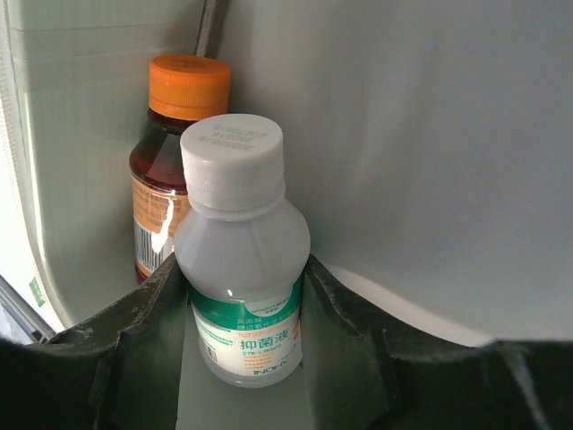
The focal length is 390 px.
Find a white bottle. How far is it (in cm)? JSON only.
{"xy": [242, 236], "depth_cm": 10.8}
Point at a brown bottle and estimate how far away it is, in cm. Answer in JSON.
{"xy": [189, 80], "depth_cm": 12.4}
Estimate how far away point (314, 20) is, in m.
0.12
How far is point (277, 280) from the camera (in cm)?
11.2
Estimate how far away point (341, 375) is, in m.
0.08
